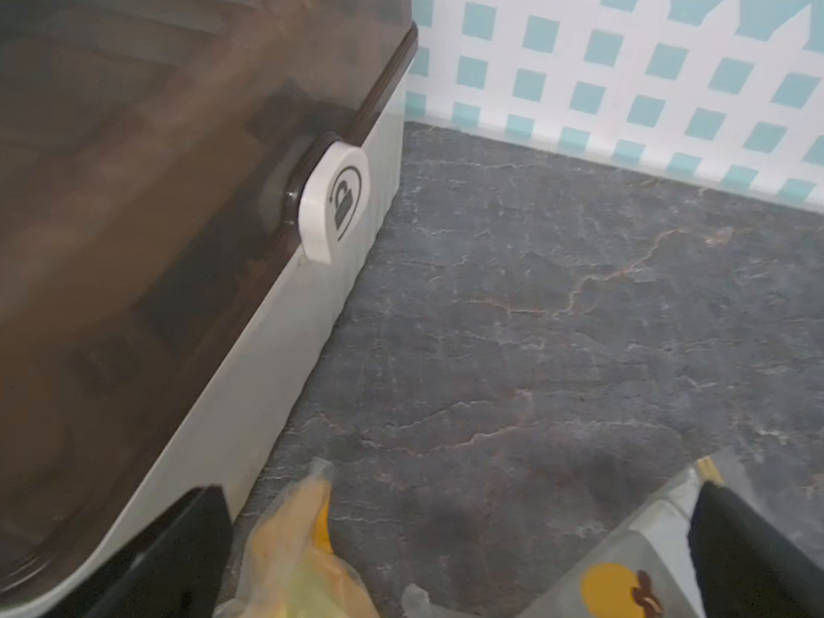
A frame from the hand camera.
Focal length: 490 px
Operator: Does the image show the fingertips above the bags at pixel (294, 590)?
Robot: yes
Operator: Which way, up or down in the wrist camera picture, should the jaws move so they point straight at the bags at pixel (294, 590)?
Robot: down
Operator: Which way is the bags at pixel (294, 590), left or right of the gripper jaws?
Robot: left
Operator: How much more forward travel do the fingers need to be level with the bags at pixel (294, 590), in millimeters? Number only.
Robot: 55
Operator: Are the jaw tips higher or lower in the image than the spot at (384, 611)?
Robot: higher
